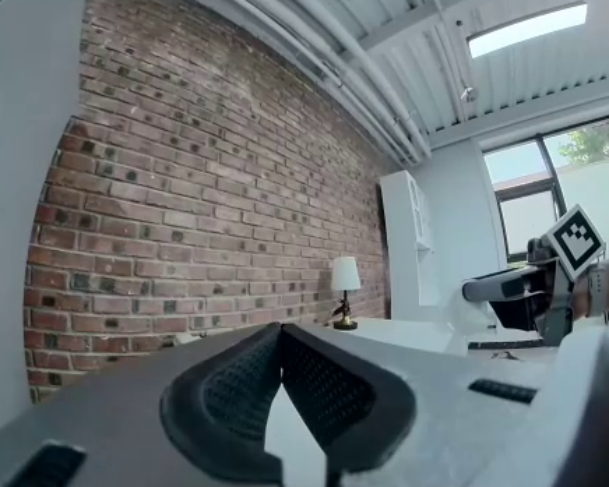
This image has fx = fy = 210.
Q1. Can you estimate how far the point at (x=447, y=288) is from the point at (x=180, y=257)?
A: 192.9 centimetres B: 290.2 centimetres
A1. B

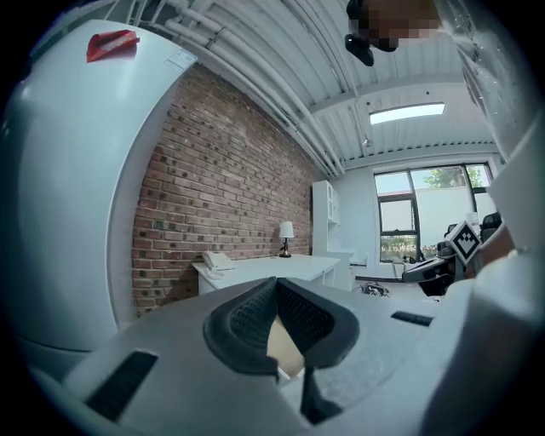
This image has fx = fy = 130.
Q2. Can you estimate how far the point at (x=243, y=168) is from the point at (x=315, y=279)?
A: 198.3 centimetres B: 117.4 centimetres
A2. B

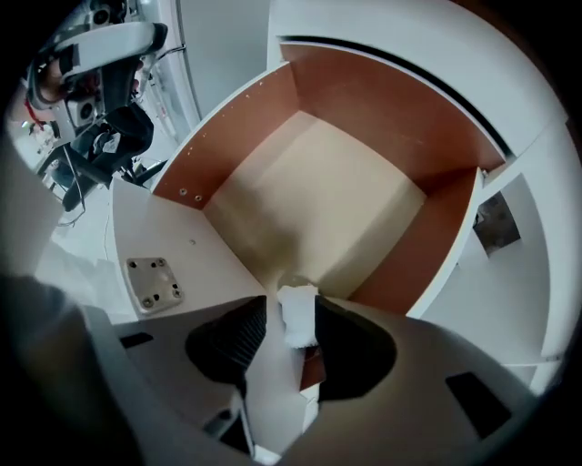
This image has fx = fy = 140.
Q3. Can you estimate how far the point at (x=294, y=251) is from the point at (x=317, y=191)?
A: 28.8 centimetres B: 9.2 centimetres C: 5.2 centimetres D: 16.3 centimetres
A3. B

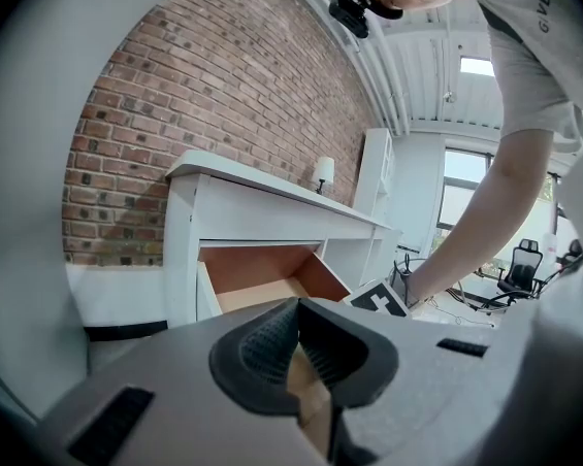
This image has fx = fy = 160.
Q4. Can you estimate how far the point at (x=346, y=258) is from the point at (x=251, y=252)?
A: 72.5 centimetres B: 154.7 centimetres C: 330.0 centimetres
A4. A

